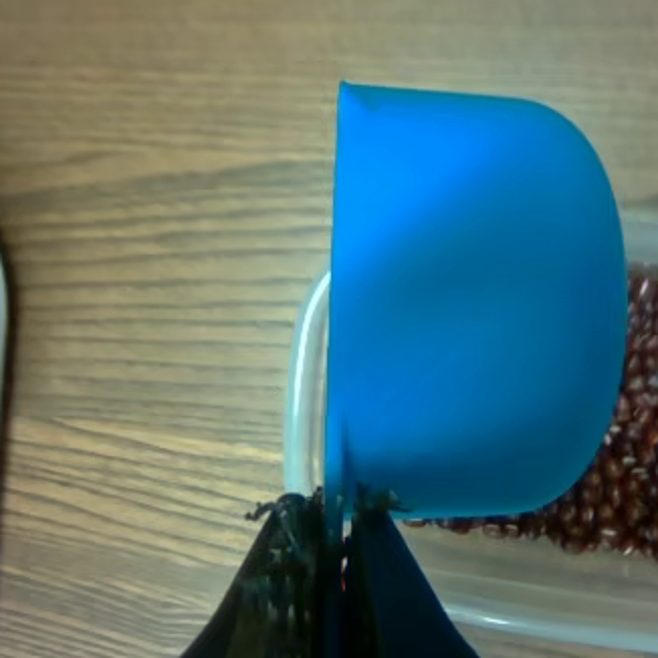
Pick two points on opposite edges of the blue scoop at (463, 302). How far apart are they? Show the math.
Physical size ≈ 4.7 cm
Endpoints: (332, 298), (624, 309)
Size in pixels = √((624 - 332)² + (309 - 298)²) = 292 px
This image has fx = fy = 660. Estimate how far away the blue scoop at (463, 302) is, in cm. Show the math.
Distance = focal length × physical size / size in pixels = 660 × 4.7 / 292 = 10.6 cm
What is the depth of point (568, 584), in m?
0.24
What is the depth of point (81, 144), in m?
0.29
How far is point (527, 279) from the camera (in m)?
0.10
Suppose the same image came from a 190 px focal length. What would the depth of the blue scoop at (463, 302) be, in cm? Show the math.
Distance = focal length × physical size / size in pixels = 190 × 4.7 / 292 = 3.1 cm
